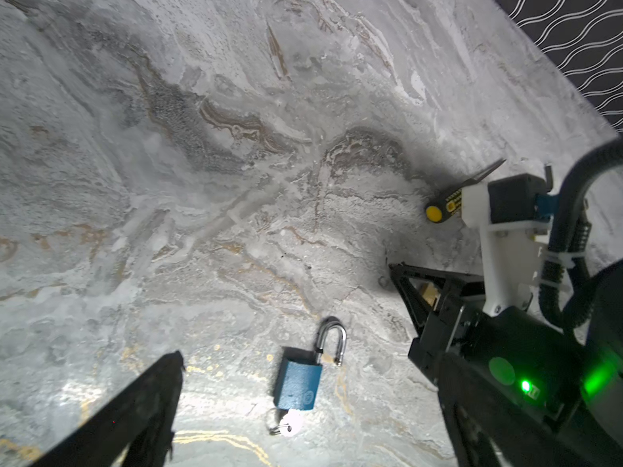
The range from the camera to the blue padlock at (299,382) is 231 mm.
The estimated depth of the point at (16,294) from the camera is 168 mm.
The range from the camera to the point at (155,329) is 200 mm.
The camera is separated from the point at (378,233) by 291 mm.
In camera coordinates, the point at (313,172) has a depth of 260 mm.
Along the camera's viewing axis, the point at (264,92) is 242 mm out.
